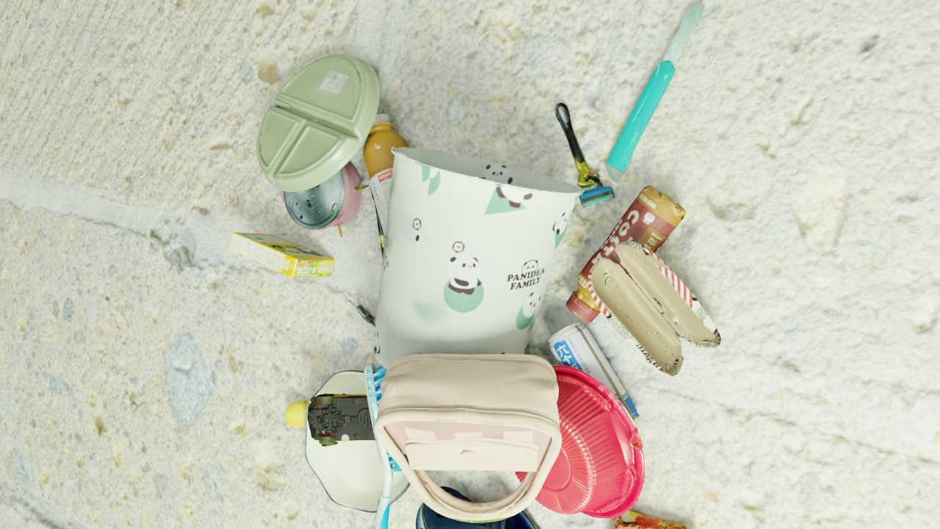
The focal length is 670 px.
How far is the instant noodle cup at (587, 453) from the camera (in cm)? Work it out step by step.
Edge pixels: (570, 367), (570, 514)
Physical size ≈ 17.6 cm
Apparent size = 514 - 367 = 147 px
Distance = focal length * physical size / apparent size = 670 * 17.6 / 147 = 80.2 cm
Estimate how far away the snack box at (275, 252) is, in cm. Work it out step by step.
Edge pixels: (230, 236), (331, 274)
Physical size ≈ 16.6 cm
Apparent size = sqrt((331 - 230)^2 + (274 - 236)^2) = 108 px
Distance = focal length * physical size / apparent size = 670 * 16.6 / 108 = 103.0 cm
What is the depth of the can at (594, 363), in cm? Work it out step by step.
Edge pixels: (575, 322), (633, 418)
Physical size ≈ 13.7 cm
Apparent size = sqrt((633 - 575)^2 + (418 - 322)^2) = 112 px
Distance = focal length * physical size / apparent size = 670 * 13.7 / 112 = 82.0 cm
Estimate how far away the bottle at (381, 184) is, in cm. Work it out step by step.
Edge pixels: (378, 114), (384, 239)
Physical size ≈ 17.7 cm
Apparent size = sqrt((384 - 378)^2 + (239 - 114)^2) = 125 px
Distance = focal length * physical size / apparent size = 670 * 17.7 / 125 = 94.9 cm
